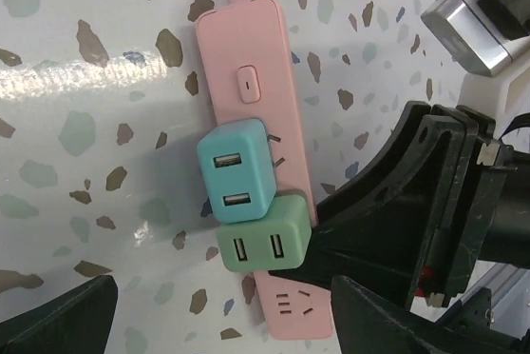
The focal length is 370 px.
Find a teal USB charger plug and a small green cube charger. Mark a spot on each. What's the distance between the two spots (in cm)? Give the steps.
Teal USB charger plug: pixel (235, 159), depth ≈ 15.8 cm
Small green cube charger: pixel (269, 243), depth ≈ 16.9 cm
Offset across the image ≈ 3.9 cm
Depth offset = 16.9 − 15.8 = 1.1 cm
Straight-line distance = √(offset across the image² + depth offset²) = √(3.9² + 1.1²) = 4.1 cm
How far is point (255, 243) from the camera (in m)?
0.170
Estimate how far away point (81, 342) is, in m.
0.114
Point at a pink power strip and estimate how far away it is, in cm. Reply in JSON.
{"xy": [241, 35], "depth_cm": 17.6}
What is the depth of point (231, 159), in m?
0.158
